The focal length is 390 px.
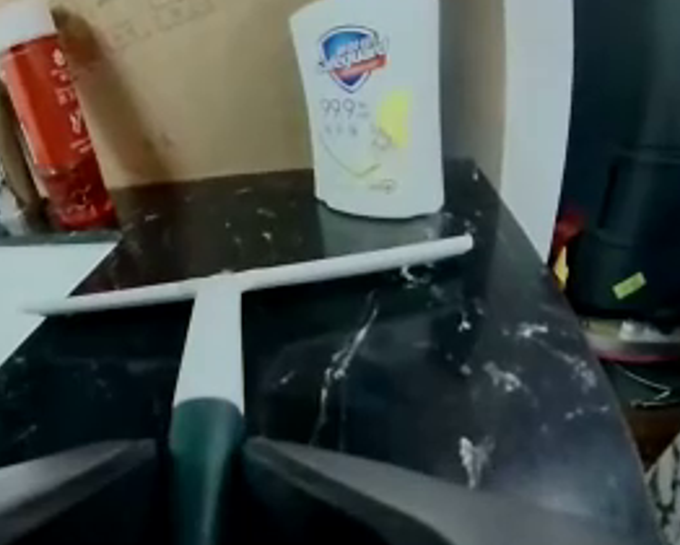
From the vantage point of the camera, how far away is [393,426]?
14.3cm

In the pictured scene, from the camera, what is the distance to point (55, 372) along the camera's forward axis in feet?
0.511

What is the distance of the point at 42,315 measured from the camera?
0.625 feet

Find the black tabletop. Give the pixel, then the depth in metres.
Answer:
[419, 369], 0.165 metres

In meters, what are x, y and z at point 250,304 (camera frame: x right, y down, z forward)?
(-0.046, 0.017, 0.201)

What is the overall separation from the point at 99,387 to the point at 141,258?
0.422 ft

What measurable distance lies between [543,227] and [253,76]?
1.678 ft

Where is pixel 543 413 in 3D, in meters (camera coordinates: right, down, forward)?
(0.076, 0.051, 0.143)

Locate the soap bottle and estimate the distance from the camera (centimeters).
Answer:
(367, 94), 22.9 centimeters

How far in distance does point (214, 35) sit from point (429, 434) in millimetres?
311

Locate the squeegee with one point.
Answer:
(224, 297)

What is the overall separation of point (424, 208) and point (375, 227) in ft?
0.118

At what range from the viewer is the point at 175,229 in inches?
11.34

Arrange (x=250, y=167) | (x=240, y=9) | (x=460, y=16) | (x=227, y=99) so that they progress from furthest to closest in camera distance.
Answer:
(x=460, y=16) > (x=250, y=167) > (x=227, y=99) > (x=240, y=9)

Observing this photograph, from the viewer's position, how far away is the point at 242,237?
0.884ft

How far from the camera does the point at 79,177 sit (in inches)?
11.53

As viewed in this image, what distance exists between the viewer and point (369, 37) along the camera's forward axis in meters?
0.209

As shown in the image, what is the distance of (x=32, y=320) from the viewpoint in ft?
0.629

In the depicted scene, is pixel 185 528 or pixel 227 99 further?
pixel 227 99

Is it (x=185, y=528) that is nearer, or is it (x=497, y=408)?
(x=185, y=528)
